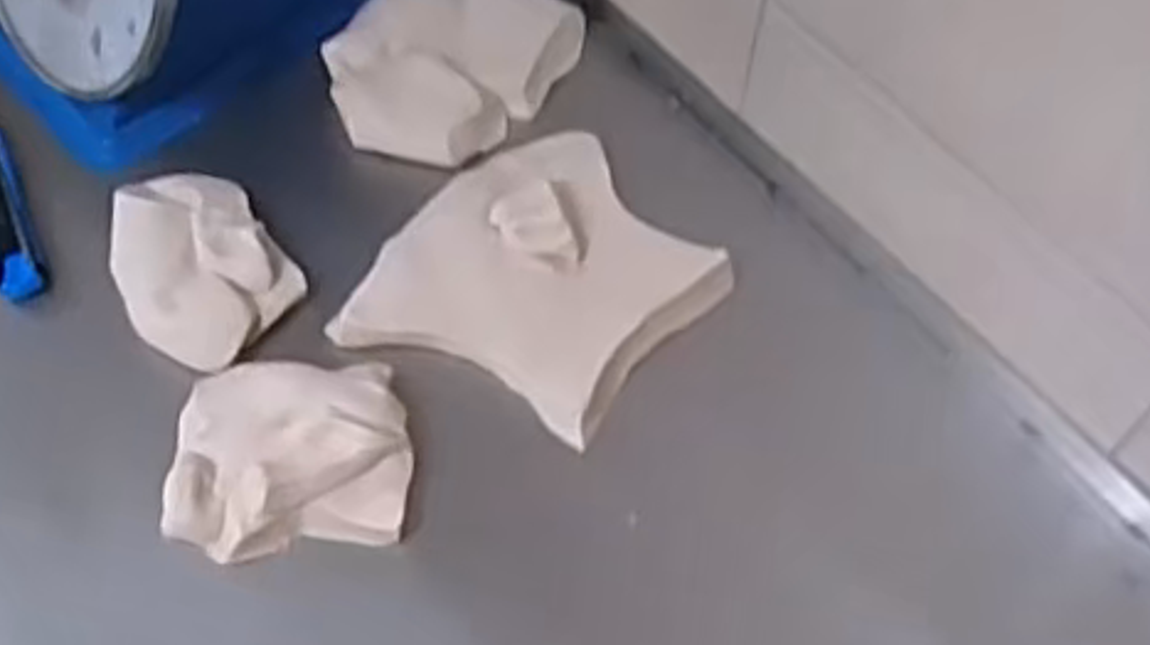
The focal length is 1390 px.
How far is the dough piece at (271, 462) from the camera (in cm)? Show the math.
Edges: (167, 470), (414, 469)
Physical size ≈ 13.8 cm
Size in the image = √((414 - 167)² + (470 - 469)²) = 247 px
Distance from the camera = focal length × physical size / size in the image = 1390 × 13.8 / 247 = 77.7 cm
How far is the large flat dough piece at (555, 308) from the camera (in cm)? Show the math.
Edges: (584, 131), (395, 348)
Physical size ≈ 17.0 cm
Size in the image = √((584 - 395)² + (348 - 131)²) = 288 px
Distance from the camera = focal length × physical size / size in the image = 1390 × 17.0 / 288 = 82.0 cm
